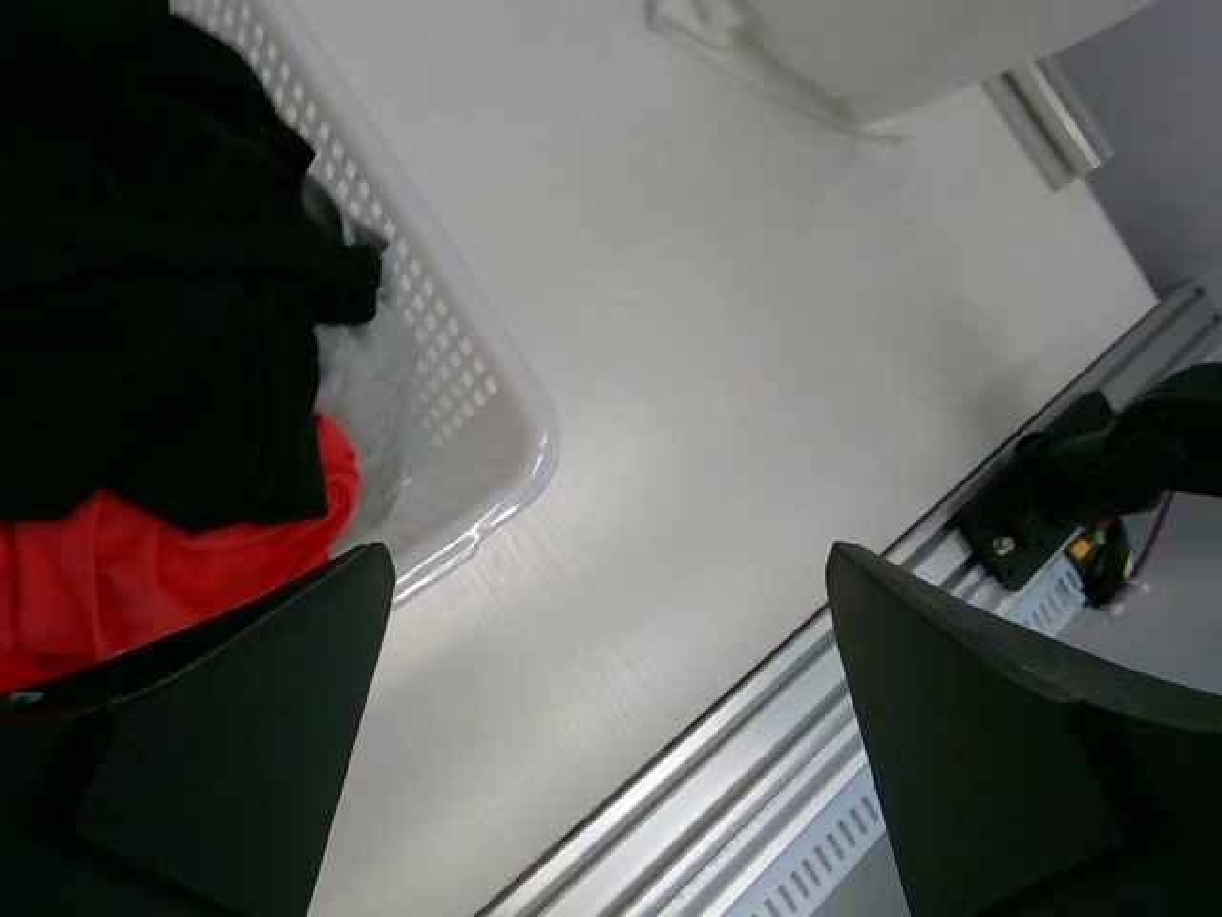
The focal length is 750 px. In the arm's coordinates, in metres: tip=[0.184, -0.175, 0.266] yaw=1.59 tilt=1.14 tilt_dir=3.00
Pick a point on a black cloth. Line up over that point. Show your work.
Black cloth: at (172, 276)
Going straight down, the gripper lands at: (442, 609)
Error right in the image ≈ -0.106 m
Error up in the image ≈ 0.092 m
Image right, in the arm's axes = (cos(yaw), sin(yaw)) = (cos(1.59), sin(1.59)) = (-0.019, 1.000)
Image up, in the arm's axes = (-sin(yaw), cos(yaw)) = (-1.000, -0.019)
Move = error right · image right + error up · image up = -0.106 · (-0.019, 1.000) + 0.092 · (-1.000, -0.019) = (-0.090, -0.108) m
Goal = tip + move = (0.184, -0.175) + (-0.090, -0.108) = (0.094, -0.283) m
Length of the move = √((-0.090)² + (-0.108)²) = 0.141 m
Lined up already (within 0.02 m)? 0.141 ≥ 0.02, so no
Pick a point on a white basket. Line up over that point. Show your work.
White basket: at (485, 444)
Going straight down, the gripper lands at: (442, 609)
Error right in the image ≈ 0.007 m
Error up in the image ≈ 0.072 m
Image right, in the arm's axes = (cos(yaw), sin(yaw)) = (cos(1.59), sin(1.59)) = (-0.019, 1.000)
Image up, in the arm's axes = (-sin(yaw), cos(yaw)) = (-1.000, -0.019)
Move = error right · image right + error up · image up = 0.007 · (-0.019, 1.000) + 0.072 · (-1.000, -0.019) = (-0.072, 0.006) m
Goal = tip + move = (0.184, -0.175) + (-0.072, 0.006) = (0.112, -0.169) m
Length of the move = √((-0.072)² + 0.006²) = 0.072 m
Lined up already (within 0.02 m)? 0.072 ≥ 0.02, so no
